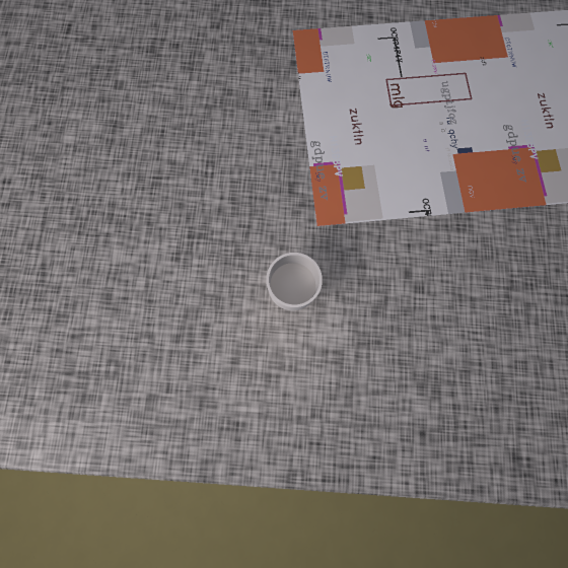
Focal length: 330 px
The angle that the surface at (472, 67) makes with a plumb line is 90°.
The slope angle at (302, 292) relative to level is 0°.
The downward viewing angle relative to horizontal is 80°.
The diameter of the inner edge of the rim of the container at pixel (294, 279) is 4.0 cm.
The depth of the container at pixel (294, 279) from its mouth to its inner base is 2.4 cm.
